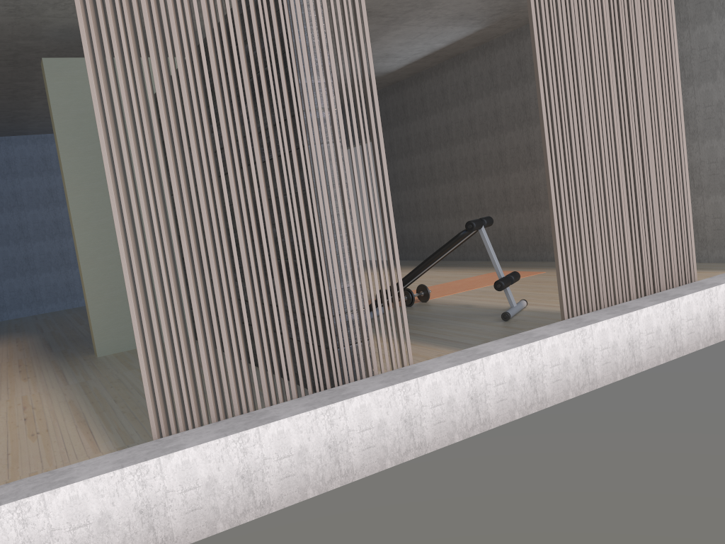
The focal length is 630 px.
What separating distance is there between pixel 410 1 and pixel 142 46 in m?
4.24

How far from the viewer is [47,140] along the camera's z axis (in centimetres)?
984

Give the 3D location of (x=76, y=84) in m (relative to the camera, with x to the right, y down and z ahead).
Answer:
(-2.39, -1.57, 5.25)

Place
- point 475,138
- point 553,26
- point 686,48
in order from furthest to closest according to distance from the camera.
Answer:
point 475,138
point 686,48
point 553,26

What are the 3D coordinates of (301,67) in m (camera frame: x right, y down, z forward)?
(-0.24, -0.79, 2.42)

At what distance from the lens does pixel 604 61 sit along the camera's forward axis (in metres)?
3.26

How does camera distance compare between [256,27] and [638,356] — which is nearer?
[256,27]

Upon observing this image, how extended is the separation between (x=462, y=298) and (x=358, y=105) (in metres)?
3.48

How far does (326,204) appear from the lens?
249 cm

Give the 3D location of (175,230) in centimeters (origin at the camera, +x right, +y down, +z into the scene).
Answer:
(-66, -15, 221)

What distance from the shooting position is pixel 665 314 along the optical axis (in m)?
3.22

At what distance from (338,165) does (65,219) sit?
28.8ft

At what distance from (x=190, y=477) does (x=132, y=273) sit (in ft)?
2.34

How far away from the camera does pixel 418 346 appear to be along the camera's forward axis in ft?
13.6

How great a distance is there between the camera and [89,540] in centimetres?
189

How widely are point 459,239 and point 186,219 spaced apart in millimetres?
2809

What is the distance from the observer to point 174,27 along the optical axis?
7.17 feet

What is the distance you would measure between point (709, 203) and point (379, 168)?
4399 millimetres

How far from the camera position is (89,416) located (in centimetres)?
354

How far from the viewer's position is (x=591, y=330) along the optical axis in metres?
2.95

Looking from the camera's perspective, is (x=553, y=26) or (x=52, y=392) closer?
(x=553, y=26)

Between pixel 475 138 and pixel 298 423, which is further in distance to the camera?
pixel 475 138

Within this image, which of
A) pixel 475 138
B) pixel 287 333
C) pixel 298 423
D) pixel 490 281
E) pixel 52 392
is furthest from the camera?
pixel 475 138
